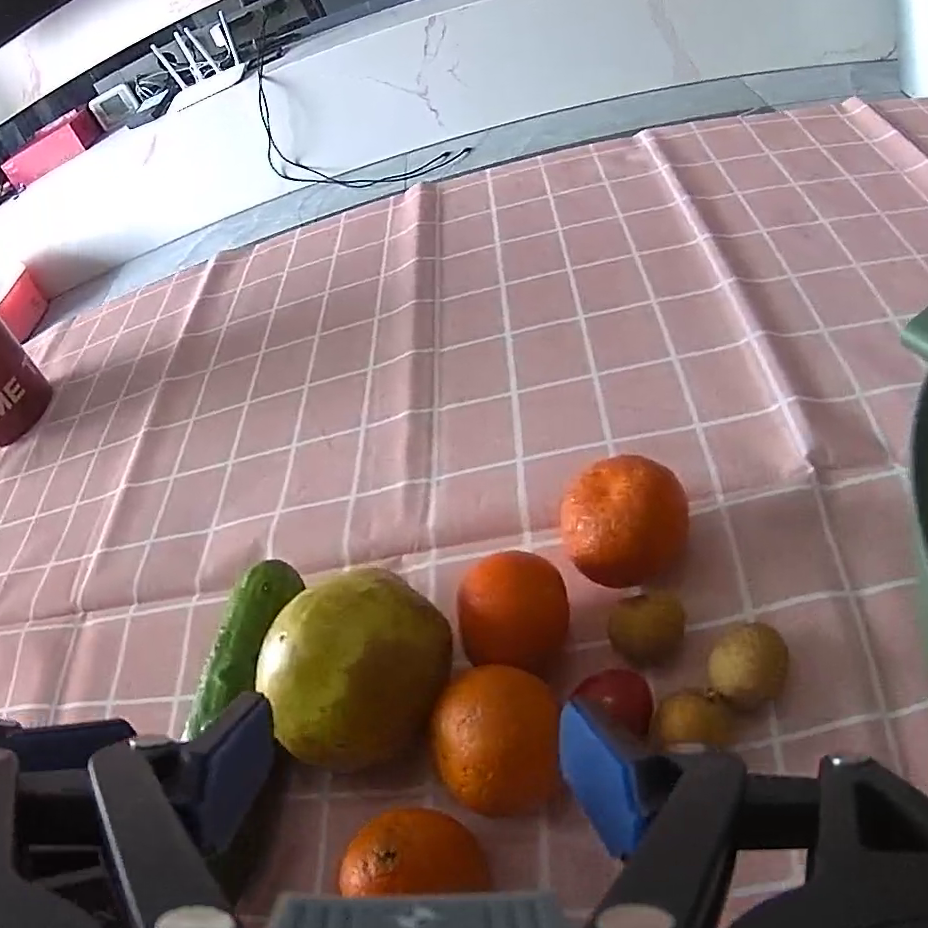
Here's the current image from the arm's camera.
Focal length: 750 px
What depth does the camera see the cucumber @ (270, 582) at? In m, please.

Approx. 0.282 metres

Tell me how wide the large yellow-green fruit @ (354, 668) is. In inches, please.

Approx. 2.2 inches

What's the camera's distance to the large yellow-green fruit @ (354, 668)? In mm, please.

Approx. 217 millimetres

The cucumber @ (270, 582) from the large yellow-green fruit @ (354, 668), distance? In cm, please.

Approx. 7.8 centimetres

